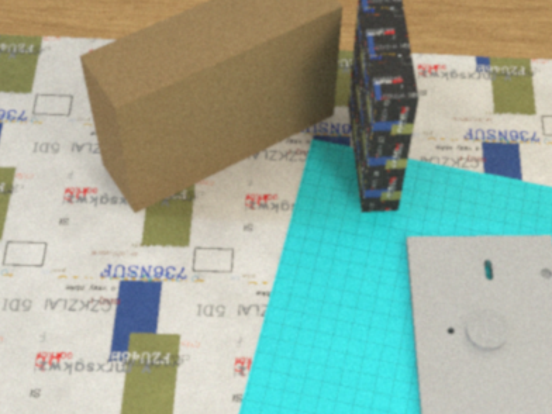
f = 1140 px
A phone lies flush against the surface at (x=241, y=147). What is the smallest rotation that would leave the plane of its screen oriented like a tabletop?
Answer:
90 degrees
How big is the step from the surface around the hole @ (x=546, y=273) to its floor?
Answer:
0.006m
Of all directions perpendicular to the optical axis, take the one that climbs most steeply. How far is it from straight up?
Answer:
58 degrees
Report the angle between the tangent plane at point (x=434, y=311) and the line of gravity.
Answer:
90 degrees
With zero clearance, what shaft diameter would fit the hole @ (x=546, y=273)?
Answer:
0.011m
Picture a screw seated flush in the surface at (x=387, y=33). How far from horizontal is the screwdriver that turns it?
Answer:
90 degrees
